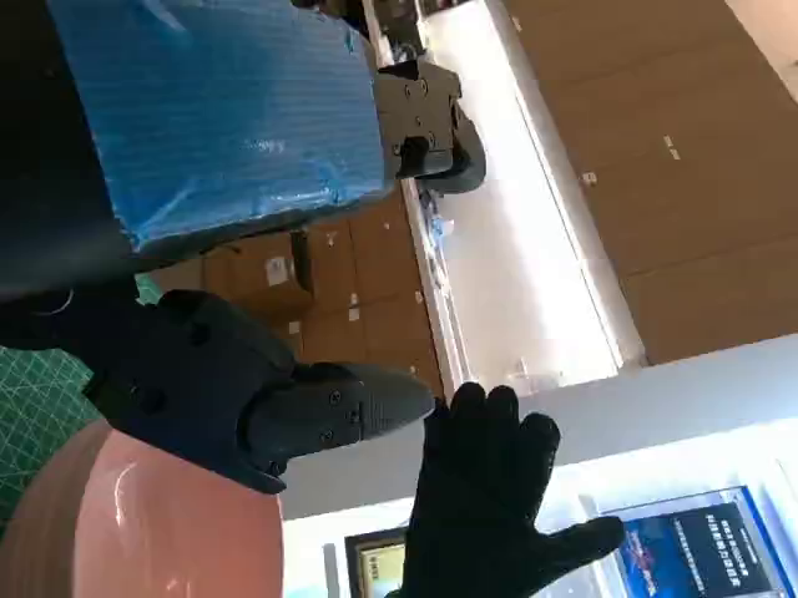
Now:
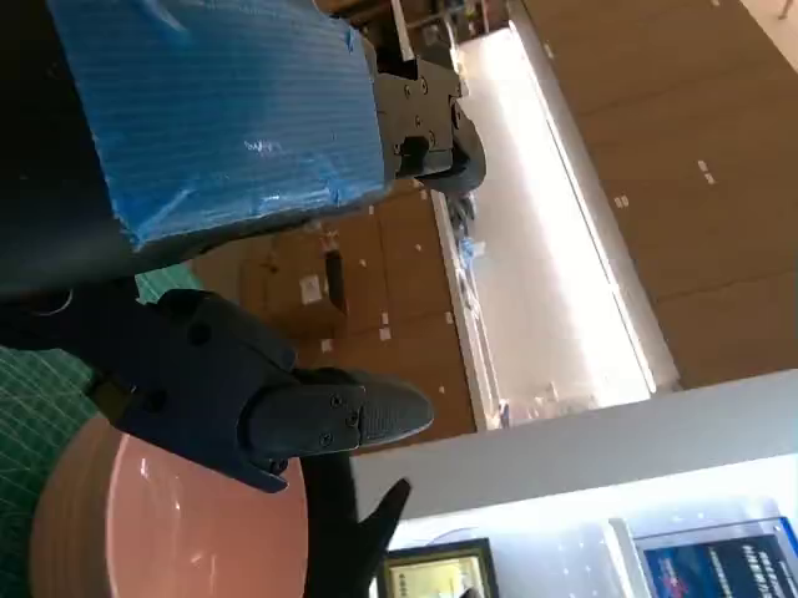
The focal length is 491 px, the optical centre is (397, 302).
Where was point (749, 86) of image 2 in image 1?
[714, 61]
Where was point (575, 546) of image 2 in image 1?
[544, 522]
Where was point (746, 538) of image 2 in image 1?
[708, 508]
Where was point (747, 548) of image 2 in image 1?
[709, 517]
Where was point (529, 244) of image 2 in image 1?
[498, 222]
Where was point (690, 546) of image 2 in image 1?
[655, 517]
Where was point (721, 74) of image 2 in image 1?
[686, 48]
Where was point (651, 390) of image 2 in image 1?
[618, 366]
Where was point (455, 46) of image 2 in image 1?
[422, 18]
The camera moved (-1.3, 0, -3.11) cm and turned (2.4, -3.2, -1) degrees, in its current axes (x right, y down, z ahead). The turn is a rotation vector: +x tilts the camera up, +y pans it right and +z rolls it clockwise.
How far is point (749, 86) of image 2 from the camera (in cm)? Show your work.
Match in image 1: (714, 61)
Lens distortion: small
Without the rotation = (714, 61) rotated by (-2.4, 3.2, 1) degrees = (752, 83)
Shift in x = 752 − 749 = 3 px, too small to triangulate
Depth by eye ≈ 198.6 cm
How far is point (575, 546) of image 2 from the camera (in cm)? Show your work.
Match in image 1: (544, 522)
Lens distortion: small
Without the rotation = (544, 522) rotated by (-2.4, 3.2, 1) degrees = (574, 554)
Shift in y = 554 − 546 = 8 px, too small to triangulate
Depth by eye ≈ 99.2 cm
